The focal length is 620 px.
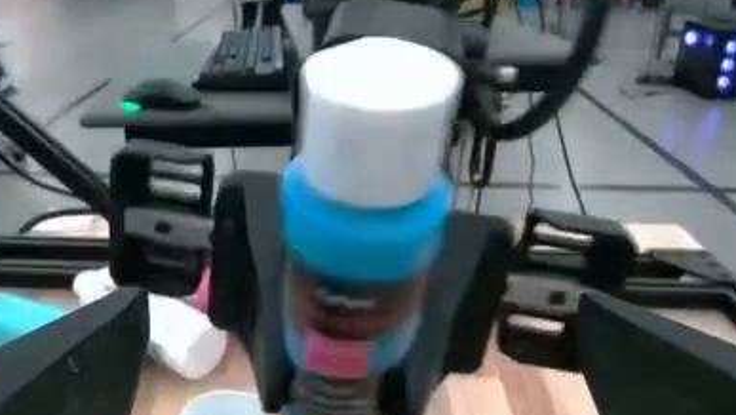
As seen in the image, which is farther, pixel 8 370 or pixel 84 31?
pixel 84 31

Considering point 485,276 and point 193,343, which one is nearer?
point 485,276

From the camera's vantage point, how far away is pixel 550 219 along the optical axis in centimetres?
21.7

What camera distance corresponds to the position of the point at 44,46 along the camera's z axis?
4.21 m

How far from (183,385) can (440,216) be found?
0.41 m

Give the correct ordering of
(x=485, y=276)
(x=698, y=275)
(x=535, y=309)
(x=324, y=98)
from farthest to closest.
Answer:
1. (x=698, y=275)
2. (x=535, y=309)
3. (x=485, y=276)
4. (x=324, y=98)

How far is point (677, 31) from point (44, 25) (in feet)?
16.74

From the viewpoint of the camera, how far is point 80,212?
71.4 cm

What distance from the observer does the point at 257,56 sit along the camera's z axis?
44.31 inches

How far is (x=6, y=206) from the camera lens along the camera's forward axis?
101.19 inches

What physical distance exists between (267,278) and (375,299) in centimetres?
6.0

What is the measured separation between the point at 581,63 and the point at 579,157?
3.48 m

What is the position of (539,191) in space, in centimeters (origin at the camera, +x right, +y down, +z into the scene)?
(79.9, -7.6, 300.5)

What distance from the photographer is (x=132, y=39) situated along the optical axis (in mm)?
4436

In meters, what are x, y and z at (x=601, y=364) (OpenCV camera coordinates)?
(0.037, 0.025, 0.103)

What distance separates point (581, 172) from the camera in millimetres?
3274

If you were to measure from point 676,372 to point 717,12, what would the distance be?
218.37 inches

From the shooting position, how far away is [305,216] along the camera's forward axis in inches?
4.49

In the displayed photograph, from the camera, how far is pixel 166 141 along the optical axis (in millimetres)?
907

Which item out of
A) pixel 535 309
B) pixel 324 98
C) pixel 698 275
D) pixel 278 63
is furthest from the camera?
pixel 278 63

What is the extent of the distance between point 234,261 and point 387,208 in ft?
0.33

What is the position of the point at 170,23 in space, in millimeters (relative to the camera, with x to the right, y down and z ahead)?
(-1577, -1459, 4759)
